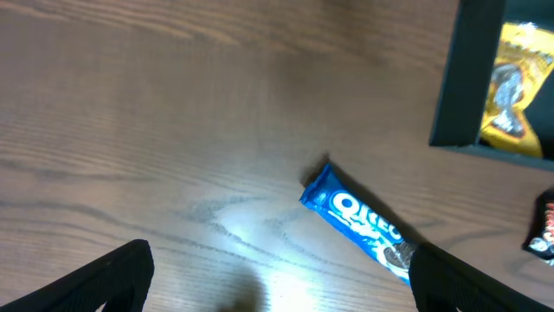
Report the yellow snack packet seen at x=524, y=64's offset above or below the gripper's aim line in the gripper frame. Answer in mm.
29 mm up.
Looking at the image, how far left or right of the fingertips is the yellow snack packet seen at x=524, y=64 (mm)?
263 mm to the right.
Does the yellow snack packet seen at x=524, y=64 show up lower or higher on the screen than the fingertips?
Higher.
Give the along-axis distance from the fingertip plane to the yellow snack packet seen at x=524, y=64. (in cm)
24.1 cm.
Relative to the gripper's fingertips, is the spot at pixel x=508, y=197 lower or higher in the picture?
Higher.
